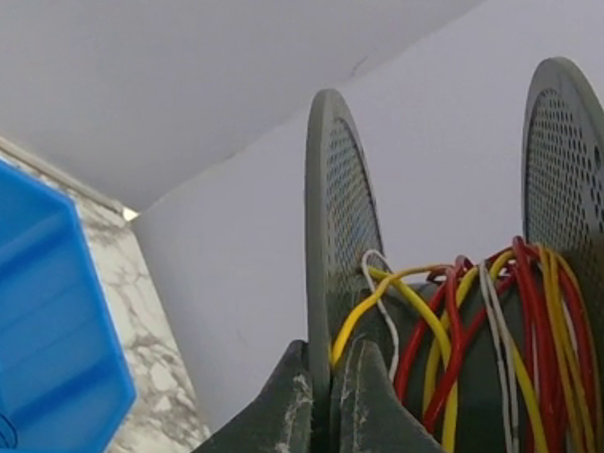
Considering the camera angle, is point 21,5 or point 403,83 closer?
point 21,5

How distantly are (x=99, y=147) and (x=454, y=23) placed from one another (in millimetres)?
529

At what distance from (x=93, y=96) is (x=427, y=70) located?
45.6cm

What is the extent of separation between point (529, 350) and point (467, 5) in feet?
3.053

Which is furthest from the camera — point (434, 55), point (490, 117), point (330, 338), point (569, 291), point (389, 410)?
point (434, 55)

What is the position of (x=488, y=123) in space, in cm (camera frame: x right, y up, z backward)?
(25.8, 14.1, -93.7)

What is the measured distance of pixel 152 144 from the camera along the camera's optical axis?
0.986 meters

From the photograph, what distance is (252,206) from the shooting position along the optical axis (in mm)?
1038

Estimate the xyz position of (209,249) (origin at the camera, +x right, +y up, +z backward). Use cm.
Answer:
(-13.4, -3.6, -104.1)

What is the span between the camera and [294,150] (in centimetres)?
104.1

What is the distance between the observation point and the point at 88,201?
96.4 centimetres

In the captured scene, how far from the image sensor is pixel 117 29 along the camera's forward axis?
2.638ft

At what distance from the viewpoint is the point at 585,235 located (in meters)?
0.154

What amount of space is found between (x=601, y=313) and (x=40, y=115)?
824 mm

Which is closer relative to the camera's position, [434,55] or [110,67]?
[110,67]

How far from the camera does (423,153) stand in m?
0.960

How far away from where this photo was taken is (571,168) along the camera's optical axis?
0.538 ft

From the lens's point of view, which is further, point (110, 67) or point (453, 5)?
point (453, 5)

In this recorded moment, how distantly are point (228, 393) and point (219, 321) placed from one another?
0.342ft

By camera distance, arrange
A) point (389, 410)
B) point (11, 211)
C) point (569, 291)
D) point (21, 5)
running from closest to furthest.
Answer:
point (389, 410), point (569, 291), point (11, 211), point (21, 5)

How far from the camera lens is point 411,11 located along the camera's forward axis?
96.7cm

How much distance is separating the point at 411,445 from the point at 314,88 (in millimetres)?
963

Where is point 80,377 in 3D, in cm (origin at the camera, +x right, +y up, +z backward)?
(-17.7, -12.2, -56.9)
